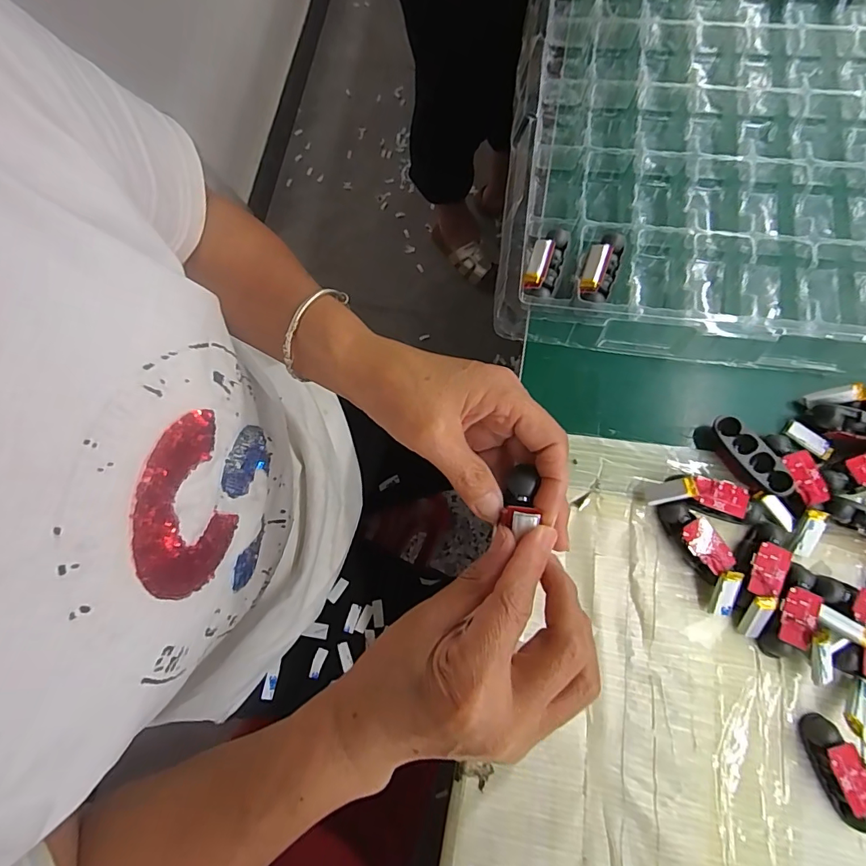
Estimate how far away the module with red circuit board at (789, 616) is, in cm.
30.4
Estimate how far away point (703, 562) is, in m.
0.304
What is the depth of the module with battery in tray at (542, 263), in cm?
35.9
